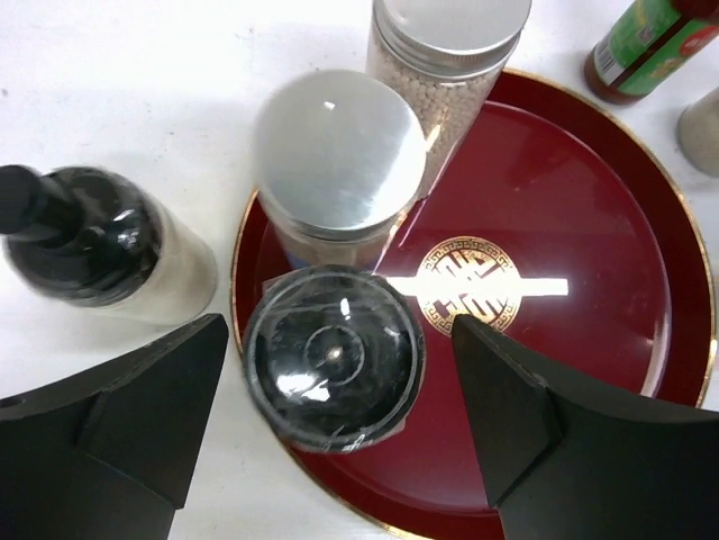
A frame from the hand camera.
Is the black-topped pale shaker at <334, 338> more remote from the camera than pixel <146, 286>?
Nope

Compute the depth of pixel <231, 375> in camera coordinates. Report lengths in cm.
27.6 cm

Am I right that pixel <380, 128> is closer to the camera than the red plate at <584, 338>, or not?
Yep

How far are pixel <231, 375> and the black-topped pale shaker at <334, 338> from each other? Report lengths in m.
0.151 m

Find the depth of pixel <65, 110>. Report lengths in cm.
30.5 cm

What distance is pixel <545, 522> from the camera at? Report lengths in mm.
81 mm

